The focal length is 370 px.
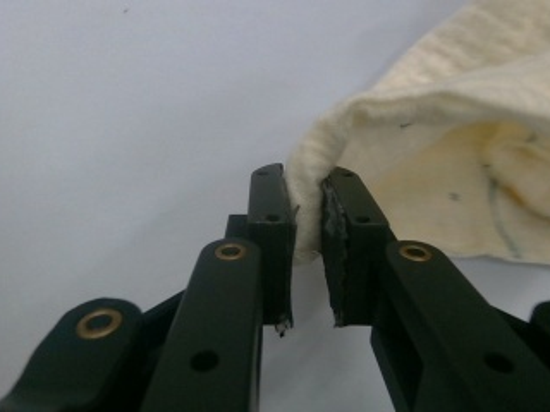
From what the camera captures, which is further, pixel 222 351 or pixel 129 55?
pixel 129 55

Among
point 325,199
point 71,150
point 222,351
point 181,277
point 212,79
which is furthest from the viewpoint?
point 212,79

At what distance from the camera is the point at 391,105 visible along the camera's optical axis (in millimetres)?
118

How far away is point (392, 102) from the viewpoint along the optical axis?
118mm

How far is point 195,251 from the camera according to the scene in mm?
132

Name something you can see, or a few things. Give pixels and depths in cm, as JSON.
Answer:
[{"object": "cloth", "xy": [513, 146], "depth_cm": 14.2}]

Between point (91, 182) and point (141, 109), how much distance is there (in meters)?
0.040

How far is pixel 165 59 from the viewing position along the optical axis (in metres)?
0.176

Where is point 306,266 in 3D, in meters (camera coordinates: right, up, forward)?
(0.011, -0.021, 0.130)

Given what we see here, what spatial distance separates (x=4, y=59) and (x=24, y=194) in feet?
0.254

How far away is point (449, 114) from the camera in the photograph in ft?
0.403

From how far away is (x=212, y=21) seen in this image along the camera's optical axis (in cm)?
19.0

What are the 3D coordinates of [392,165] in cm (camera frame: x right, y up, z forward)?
(4.3, 1.5, 13.7)

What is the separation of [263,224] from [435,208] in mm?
79

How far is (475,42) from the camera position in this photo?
0.168 metres

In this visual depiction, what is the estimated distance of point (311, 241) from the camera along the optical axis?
0.357 ft

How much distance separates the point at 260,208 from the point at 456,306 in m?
0.046

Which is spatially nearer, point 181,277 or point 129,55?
point 181,277
